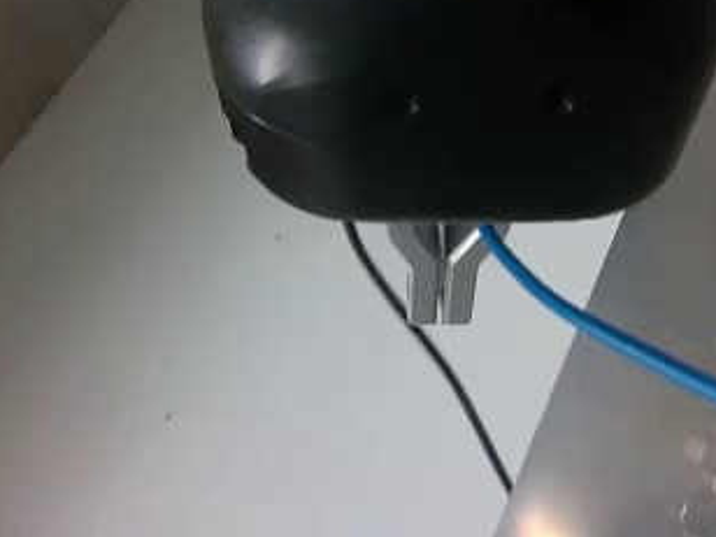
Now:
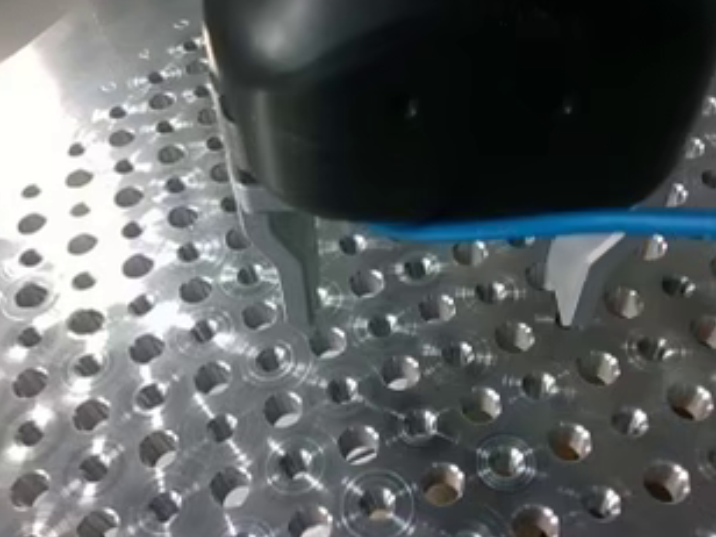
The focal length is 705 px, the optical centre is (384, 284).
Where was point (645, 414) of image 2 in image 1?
out of view
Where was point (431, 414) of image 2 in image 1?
out of view
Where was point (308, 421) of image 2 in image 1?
out of view
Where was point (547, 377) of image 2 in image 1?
out of view
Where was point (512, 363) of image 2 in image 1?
out of view
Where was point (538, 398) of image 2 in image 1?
out of view
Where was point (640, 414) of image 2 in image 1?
out of view
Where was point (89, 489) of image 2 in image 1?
out of view
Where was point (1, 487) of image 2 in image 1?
out of view
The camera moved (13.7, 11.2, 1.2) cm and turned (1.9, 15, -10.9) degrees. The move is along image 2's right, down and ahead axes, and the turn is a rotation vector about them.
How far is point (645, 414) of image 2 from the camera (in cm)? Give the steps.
In image 1: out of view, so can't triangulate
Depth ~ 15.4 cm
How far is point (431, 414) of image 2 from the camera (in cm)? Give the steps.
In image 1: out of view, so can't triangulate
Depth ~ 15.8 cm
